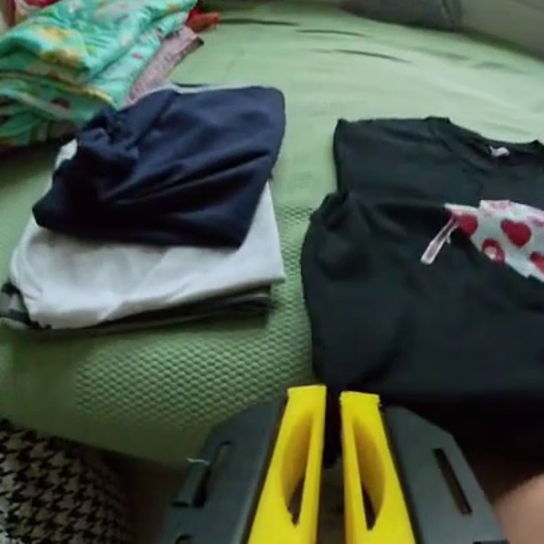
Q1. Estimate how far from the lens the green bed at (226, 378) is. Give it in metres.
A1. 0.366 m.

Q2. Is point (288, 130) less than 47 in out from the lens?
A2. Yes.

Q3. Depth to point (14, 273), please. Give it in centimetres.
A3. 41.1 cm.

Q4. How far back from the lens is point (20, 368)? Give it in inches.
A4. 15.1 in.

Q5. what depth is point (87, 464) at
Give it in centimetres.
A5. 52.2 cm.

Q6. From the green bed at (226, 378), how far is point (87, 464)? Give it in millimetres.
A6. 352 mm.

